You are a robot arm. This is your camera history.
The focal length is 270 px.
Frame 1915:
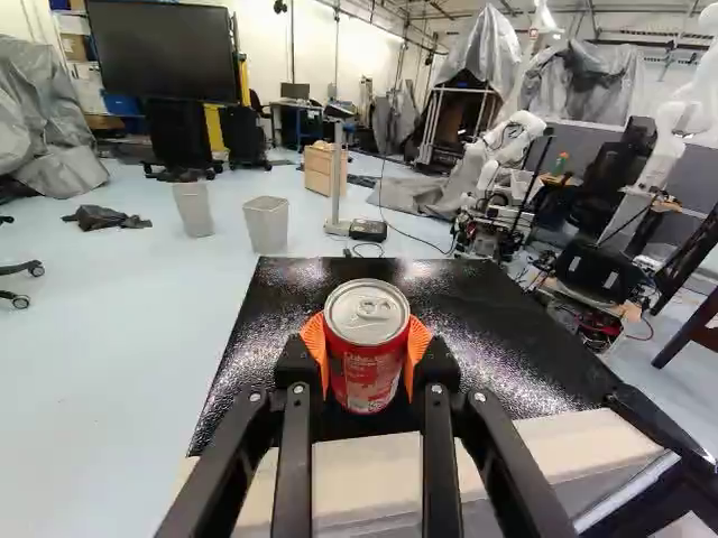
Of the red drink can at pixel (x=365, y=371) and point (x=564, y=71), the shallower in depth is the red drink can at pixel (x=365, y=371).
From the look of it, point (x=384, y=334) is 0.165 m from the camera.
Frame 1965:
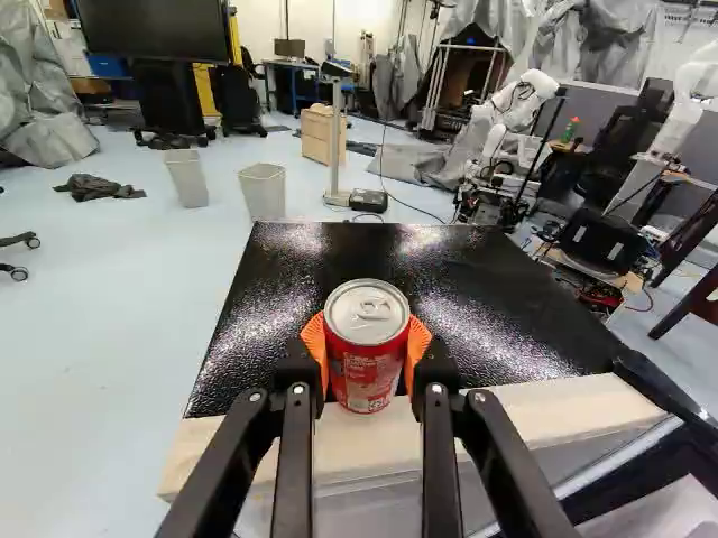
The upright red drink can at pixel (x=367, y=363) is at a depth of 0.175 m.
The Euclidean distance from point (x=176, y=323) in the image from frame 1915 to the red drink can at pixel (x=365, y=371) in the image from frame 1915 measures 1.581 m.
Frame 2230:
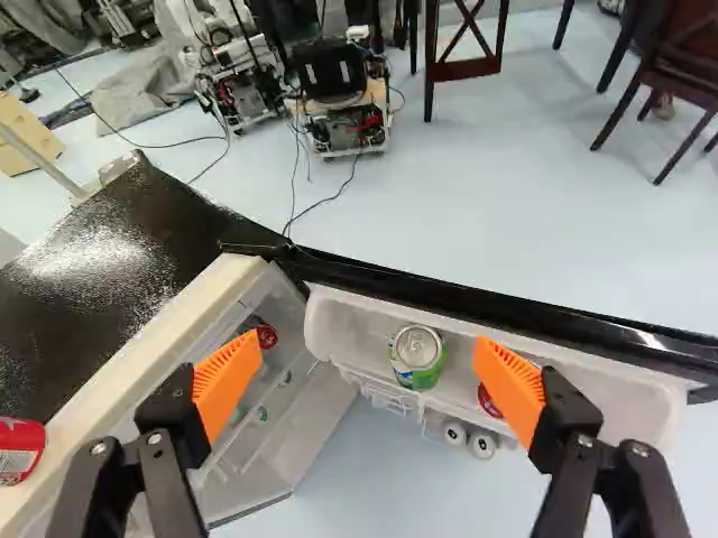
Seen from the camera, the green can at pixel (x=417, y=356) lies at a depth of 0.289 m.
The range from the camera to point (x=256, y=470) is 0.711 m.
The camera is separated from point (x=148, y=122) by 2.459 m.
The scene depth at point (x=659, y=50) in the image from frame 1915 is 5.025 m.
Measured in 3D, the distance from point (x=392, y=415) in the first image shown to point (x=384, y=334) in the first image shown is 0.138 m.
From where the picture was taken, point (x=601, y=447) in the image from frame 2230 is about 0.104 m away.
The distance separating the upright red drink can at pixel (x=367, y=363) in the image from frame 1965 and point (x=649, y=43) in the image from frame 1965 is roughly 4.676 m.
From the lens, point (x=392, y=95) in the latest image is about 2.002 m away.
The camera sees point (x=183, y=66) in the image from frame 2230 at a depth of 2.301 m.
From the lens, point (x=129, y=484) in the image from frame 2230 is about 0.103 m away.
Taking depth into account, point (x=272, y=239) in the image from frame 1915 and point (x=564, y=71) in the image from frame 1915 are 3.585 m apart.
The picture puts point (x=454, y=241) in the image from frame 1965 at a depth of 0.485 m.
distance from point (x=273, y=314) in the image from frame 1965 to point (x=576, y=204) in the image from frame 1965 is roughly 3.271 m
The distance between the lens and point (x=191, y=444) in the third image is 0.111 m.
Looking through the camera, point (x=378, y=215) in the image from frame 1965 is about 2.469 m away.
